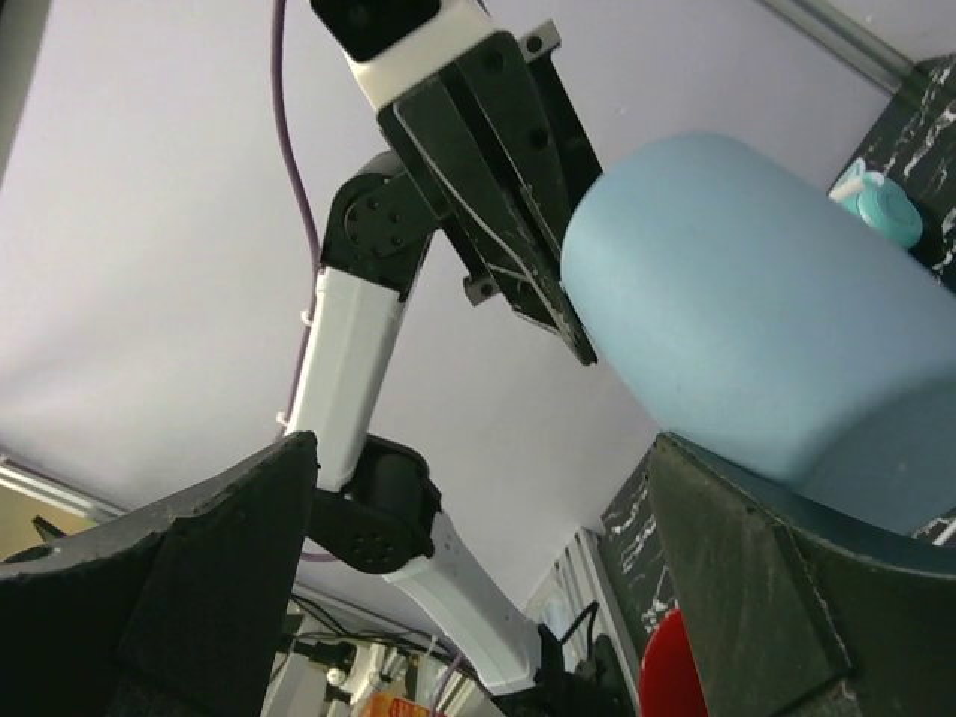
In the left-right direction, the light blue cup at pixel 781,339 is displaced from the claw by 2 inches right.
In this image, the depth of the light blue cup at pixel 781,339 is roughly 4 inches.
